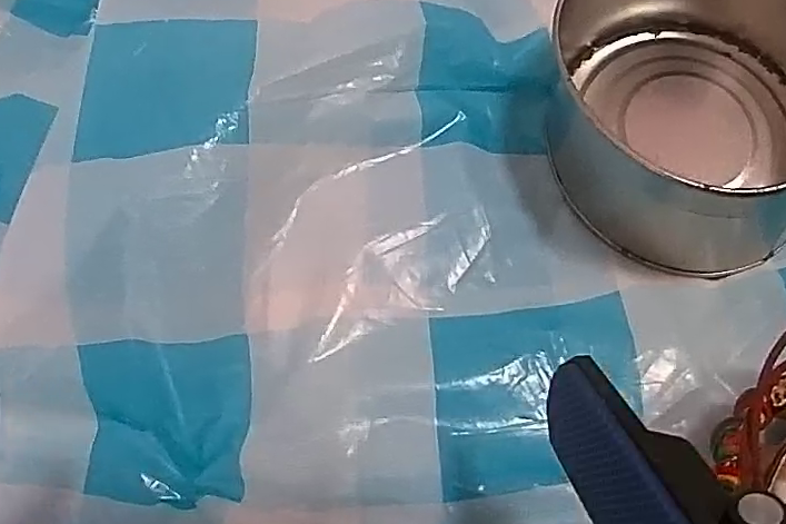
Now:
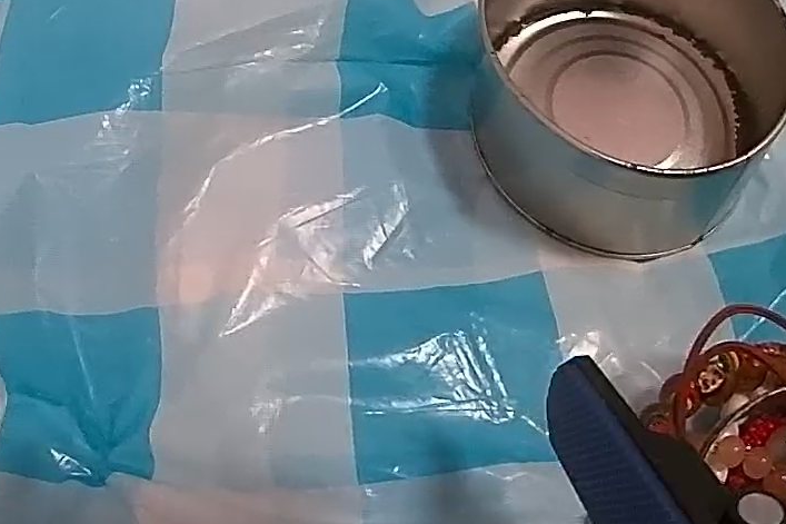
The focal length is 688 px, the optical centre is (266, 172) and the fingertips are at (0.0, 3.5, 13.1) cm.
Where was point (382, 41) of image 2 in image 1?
[458, 69]
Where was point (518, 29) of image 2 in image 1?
[590, 53]
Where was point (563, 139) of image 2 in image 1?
[635, 160]
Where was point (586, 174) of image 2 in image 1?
[658, 194]
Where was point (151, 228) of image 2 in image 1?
[239, 258]
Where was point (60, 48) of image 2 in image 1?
[142, 83]
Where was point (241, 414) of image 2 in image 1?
[330, 437]
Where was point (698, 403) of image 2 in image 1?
[770, 417]
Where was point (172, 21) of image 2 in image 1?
[255, 55]
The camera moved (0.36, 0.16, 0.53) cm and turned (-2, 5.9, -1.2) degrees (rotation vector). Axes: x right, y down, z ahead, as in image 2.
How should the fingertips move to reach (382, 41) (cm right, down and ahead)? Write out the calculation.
Same point in image 1: (458, 69)
Lens distortion: small
Without the rotation = (458, 69) rotated by (2, -5.9, 1.2) degrees = (387, 50)
Parallax in y = 50 − 41 = 9 px, too small to triangulate
Depth ≈ 22.2 cm
Right of the camera = (x − centre x) × depth / focal length = (382 − 266) × 22.2 / 688 = 3.7 cm
Down from the camera = (y − centre y) × depth / focal length = (41 − 172) × 22.2 / 688 = -4.2 cm
Offset = (right, down, depth) − fingertips = (3.7, -4.2, 22.2) − (0.0, 3.5, 13.1) = (3.7, -7.7, 9.1) cm
If I closed now, would that point be between the fingertips? no
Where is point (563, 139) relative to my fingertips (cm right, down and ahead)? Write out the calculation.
Same point in image 1: (635, 160)
Lens distortion: too large to triangulate
Depth ≈ 15.6 cm
Right of the camera ≈ 7.2 cm
Down from the camera ≈ -0.8 cm
Offset = (right, down, depth) − fingertips = (7.2, -0.8, 15.6) − (0.0, 3.5, 13.1) = (7.2, -4.3, 2.5) cm
If I closed now, would that point be between the fingertips? no
